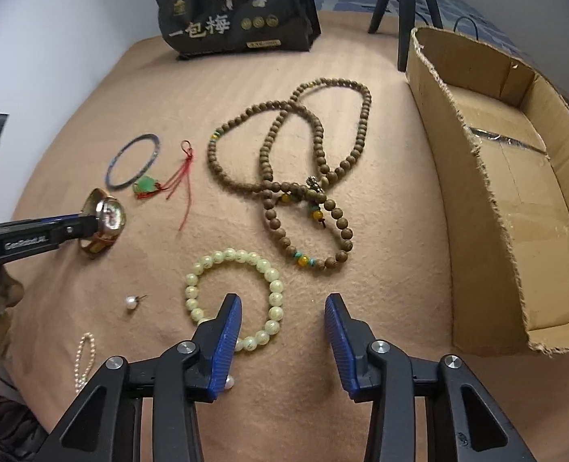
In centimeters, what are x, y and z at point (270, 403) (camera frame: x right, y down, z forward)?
(-0.8, 9.1, 10.9)

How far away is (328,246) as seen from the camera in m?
0.14

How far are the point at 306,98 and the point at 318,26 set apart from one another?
17.9cm

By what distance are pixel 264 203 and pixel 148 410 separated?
158mm

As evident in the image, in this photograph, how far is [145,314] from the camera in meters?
0.14

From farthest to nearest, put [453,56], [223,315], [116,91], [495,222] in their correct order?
[116,91], [453,56], [223,315], [495,222]

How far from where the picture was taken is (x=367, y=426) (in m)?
0.10

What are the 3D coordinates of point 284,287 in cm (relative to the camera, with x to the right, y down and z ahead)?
(0.0, 3.1, 13.5)

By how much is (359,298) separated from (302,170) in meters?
0.09

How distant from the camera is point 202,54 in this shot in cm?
30.1

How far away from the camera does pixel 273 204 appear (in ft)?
0.49

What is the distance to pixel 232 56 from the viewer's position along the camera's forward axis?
27.6 centimetres

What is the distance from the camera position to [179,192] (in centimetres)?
17.8

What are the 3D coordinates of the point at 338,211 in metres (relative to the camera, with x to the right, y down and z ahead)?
(0.030, -0.011, 0.138)

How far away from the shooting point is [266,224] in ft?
0.50

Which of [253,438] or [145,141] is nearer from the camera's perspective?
[253,438]

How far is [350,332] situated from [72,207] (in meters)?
0.30

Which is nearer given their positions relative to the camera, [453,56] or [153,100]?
[453,56]

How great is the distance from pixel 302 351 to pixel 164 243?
4.58 inches

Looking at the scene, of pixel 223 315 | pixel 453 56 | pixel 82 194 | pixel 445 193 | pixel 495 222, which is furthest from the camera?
pixel 82 194

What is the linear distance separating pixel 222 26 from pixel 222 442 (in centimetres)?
42.9

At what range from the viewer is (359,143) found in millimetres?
165
